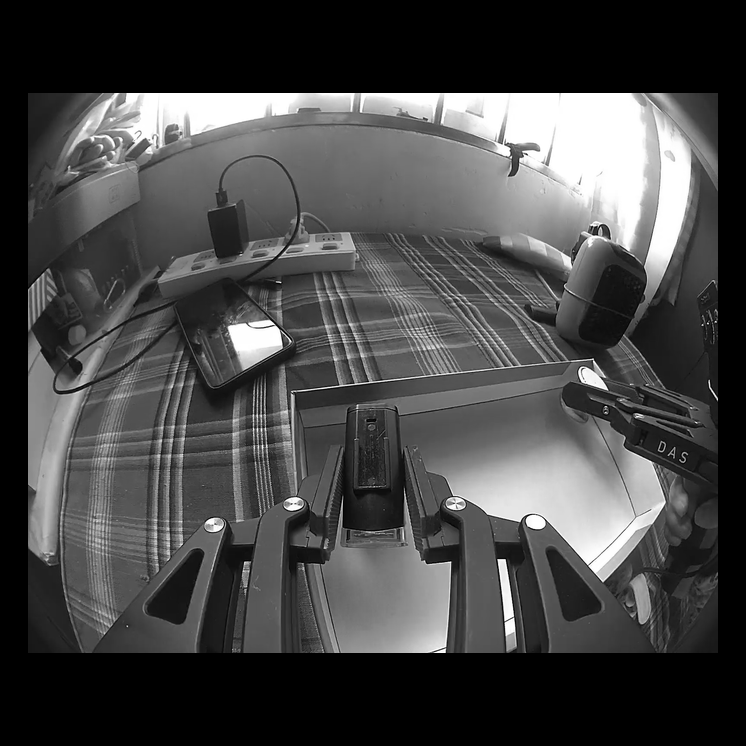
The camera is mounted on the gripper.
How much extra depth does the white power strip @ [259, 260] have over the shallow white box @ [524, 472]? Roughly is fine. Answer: Looks like 4 inches.
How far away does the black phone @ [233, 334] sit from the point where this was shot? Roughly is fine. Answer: The black phone @ [233, 334] sits about 8 inches away.
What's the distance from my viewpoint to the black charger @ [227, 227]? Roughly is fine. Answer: 9 inches, roughly.
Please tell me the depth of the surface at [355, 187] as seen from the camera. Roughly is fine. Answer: Its depth is about 14 inches.
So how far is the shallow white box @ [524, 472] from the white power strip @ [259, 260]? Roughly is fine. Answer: Somewhere around 13 inches.
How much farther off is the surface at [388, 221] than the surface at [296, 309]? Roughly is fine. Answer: 7 inches farther.
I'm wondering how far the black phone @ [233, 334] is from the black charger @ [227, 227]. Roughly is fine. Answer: Estimated: 6 inches.
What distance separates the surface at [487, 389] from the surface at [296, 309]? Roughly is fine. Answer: About 7 inches.
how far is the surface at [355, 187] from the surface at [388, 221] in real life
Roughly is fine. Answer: Around 3 inches.
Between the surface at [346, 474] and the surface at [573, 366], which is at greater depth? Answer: The surface at [573, 366], it's more distant.
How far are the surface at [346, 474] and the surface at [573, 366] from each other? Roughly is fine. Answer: I get 8 inches.
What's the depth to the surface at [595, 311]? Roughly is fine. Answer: Around 8 inches.
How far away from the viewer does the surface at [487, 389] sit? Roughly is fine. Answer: Roughly 7 inches from the viewpoint.
